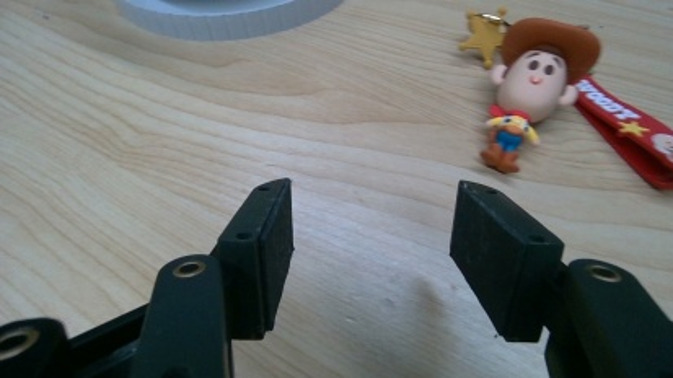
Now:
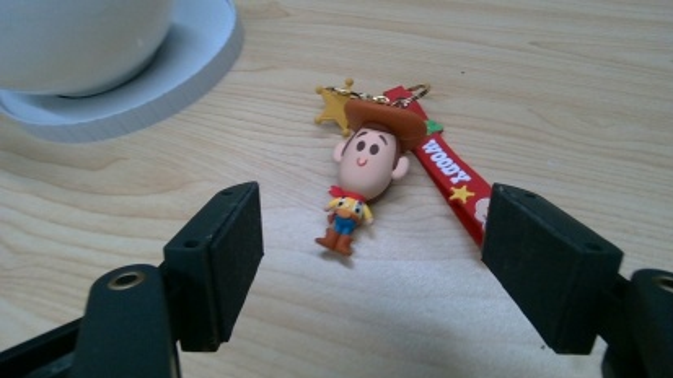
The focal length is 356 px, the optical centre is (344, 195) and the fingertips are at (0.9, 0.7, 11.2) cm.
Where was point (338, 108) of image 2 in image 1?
[486, 36]
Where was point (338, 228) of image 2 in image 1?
[502, 145]
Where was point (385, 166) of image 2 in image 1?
[556, 89]
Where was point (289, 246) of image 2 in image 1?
[443, 159]
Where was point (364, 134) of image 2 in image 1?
[535, 55]
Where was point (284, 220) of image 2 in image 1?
[433, 135]
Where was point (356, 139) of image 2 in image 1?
[524, 59]
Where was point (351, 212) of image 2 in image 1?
[521, 129]
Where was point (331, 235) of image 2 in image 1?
[497, 150]
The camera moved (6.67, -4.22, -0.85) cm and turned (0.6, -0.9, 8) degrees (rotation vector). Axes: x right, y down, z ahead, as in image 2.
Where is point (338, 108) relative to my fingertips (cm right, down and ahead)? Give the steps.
In image 1: (486, 36)
Lens distortion: small
Corrected for the turn = (486, 36) rotated by (-0.6, 0.9, -8) degrees = (468, 21)
Disparity in x = 468 - 338 = 130 px
Pixels from centre = 468 - 344 = 124 px
Depth = (focal length × move right - pixels from centre × move ahead) / disparity = (356 × 6.67 - 124 × (-0.85)) / 130 = (2374.52 - (-105.4)) / 130 = 2479.92 / 130 = 19.1 cm
Right of the camera = (x - centre x) × depth / focal length = (338 - 344) × 19.1 / 356 = -0.3 cm
Down from the camera = (y - centre y) × depth / focal length = (108 - 195) × 19.1 / 356 = -4.7 cm
Offset = (right, down, depth) - fingertips = (-0.3, -4.7, 19.1) - (0.9, 0.7, 11.2) = (-1.2, -5.4, 7.9) cm
Would closing now pinch that exact spot? no
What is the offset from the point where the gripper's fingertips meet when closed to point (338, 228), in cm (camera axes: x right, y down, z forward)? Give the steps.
In image 1: (502, 145)
Lens distortion: small
Corrected for the turn = (502, 145) rotated by (-0.6, 0.9, -8) degrees = (500, 126)
Disparity in x = 500 - 338 = 162 px
Pixels from centre = 500 - 344 = 156 px
Depth = (focal length × move right - pixels from centre × move ahead) / disparity = (356 × 6.67 - 156 × (-0.85)) / 162 = (2374.52 - (-132.6)) / 162 = 2507.12 / 162 = 15.5 cm
Right of the camera = (x - centre x) × depth / focal length = (338 - 344) × 15.5 / 356 = -0.3 cm
Down from the camera = (y - centre y) × depth / focal length = (228 - 195) × 15.5 / 356 = 1.4 cm
Offset = (right, down, depth) - fingertips = (-0.3, 1.4, 15.5) - (0.9, 0.7, 11.2) = (-1.2, 0.7, 4.3) cm
Would closing now pinch that exact spot? no
